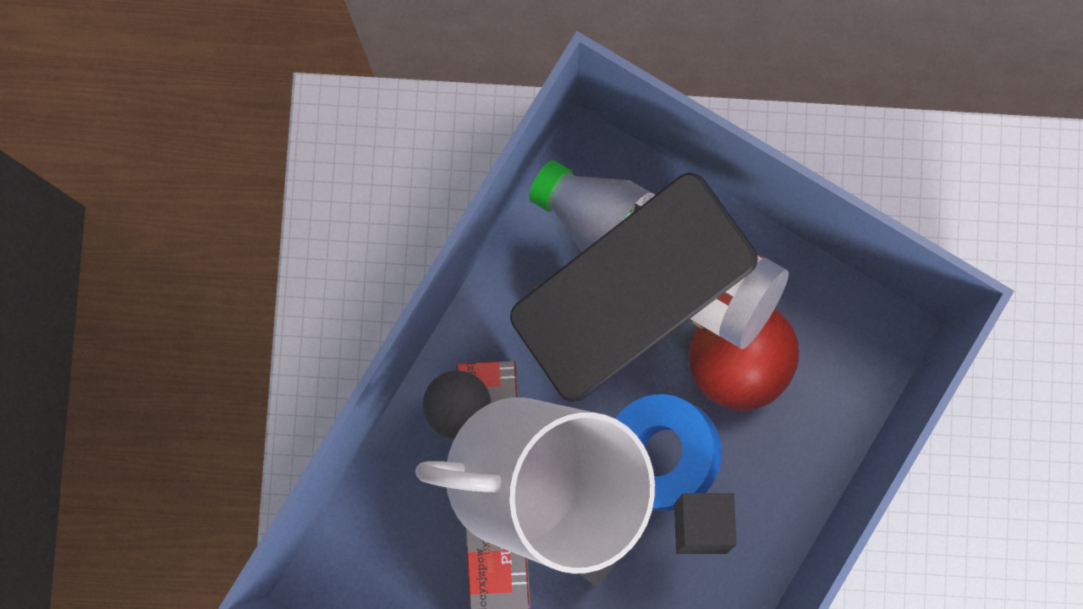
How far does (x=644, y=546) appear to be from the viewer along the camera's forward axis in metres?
1.260

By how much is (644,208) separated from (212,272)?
3.275 ft

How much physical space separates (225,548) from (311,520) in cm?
81.0

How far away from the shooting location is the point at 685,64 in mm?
1804

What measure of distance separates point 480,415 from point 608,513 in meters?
0.096

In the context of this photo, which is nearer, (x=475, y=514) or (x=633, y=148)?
(x=475, y=514)

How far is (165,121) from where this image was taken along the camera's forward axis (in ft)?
6.772

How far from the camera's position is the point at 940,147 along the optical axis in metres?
1.292

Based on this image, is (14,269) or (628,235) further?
(14,269)

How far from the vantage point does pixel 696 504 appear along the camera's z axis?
1.144 meters

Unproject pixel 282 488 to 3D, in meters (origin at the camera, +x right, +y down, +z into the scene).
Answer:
(-0.173, 0.123, 1.267)

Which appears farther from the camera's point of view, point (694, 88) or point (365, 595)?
point (694, 88)

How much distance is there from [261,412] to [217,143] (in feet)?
0.976

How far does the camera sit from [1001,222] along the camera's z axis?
1.286 metres

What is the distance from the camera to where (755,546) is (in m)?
1.260

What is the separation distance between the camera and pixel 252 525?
201.6 cm

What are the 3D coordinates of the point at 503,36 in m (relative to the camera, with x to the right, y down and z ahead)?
(-0.035, -0.246, 1.740)
